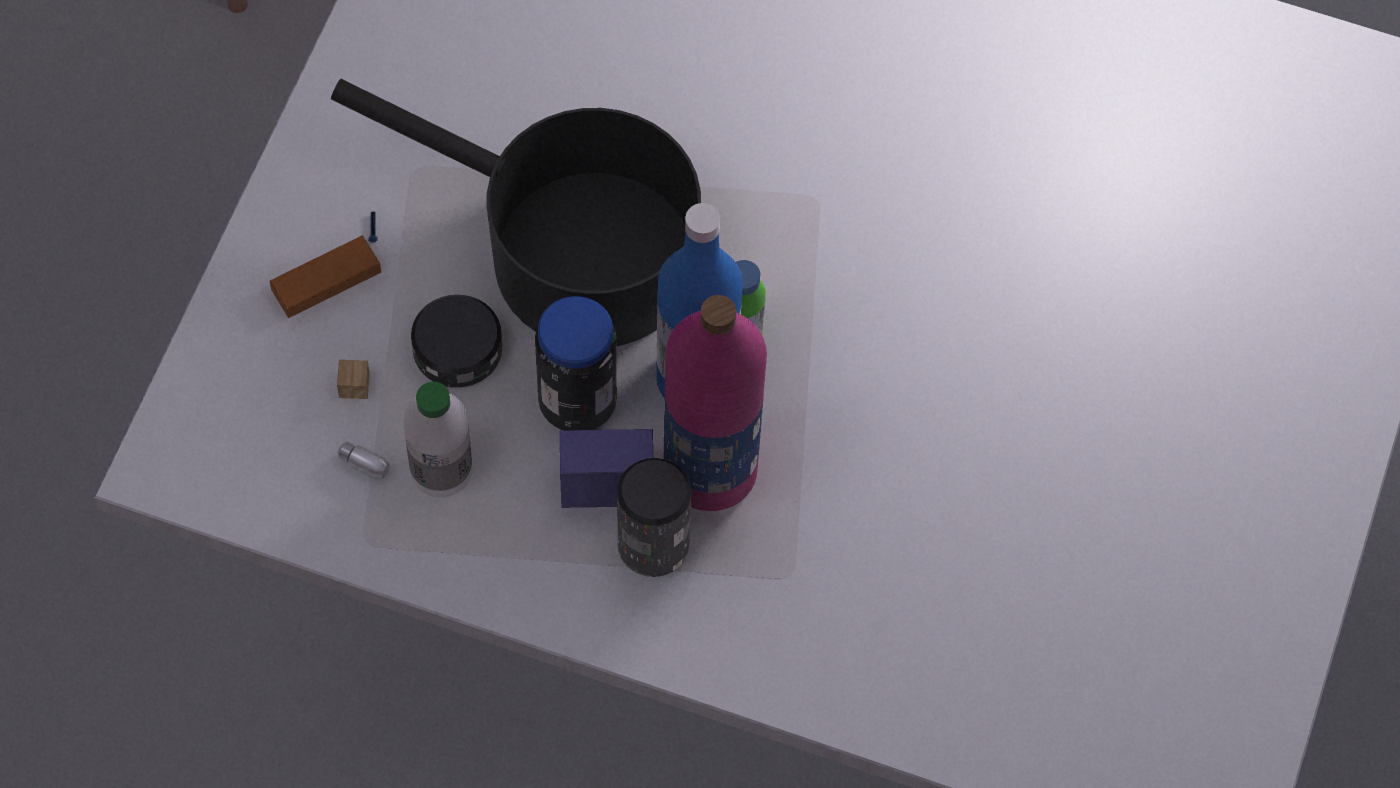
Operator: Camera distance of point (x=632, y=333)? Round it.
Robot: 3.1 m
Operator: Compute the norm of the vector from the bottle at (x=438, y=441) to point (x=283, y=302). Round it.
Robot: 0.3 m
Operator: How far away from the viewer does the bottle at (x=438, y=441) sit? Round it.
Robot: 3.0 m
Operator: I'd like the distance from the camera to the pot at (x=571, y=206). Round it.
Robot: 3.2 m
